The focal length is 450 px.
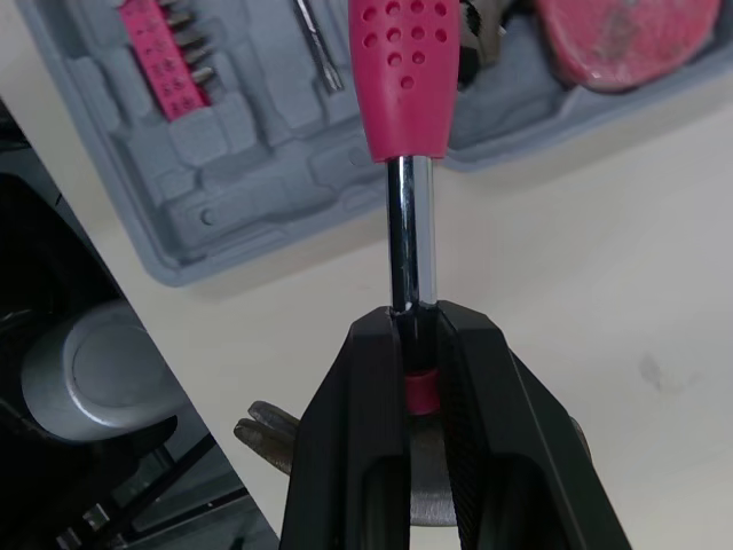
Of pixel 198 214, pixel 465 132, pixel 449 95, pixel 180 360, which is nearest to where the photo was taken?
pixel 449 95

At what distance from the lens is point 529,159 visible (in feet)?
0.610

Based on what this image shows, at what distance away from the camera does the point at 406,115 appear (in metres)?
0.089

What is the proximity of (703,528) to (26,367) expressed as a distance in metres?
0.391

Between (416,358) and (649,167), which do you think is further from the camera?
(649,167)

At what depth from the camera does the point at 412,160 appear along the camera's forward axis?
91 mm

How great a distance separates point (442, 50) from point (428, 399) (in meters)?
0.071

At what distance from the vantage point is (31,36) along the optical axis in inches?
7.76

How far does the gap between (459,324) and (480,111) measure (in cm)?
12.1

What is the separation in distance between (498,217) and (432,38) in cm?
11.5

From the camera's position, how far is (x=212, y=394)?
8.85 inches

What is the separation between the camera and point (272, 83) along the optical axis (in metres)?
0.177

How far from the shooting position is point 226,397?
22.4cm

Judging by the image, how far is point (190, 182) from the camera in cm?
19.4

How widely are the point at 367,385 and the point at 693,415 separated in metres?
0.208

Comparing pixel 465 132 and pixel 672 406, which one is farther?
pixel 672 406

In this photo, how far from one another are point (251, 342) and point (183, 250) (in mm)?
52

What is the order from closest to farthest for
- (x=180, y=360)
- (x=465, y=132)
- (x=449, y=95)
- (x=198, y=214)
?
(x=449, y=95)
(x=465, y=132)
(x=198, y=214)
(x=180, y=360)

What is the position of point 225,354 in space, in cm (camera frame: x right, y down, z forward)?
(-6.9, 3.7, 21.9)

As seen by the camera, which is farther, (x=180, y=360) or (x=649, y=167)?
(x=180, y=360)

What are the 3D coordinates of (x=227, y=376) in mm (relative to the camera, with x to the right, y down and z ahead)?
(-68, 48, 221)

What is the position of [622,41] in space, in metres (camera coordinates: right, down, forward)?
(0.089, -0.082, 0.156)

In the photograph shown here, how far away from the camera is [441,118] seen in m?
0.091
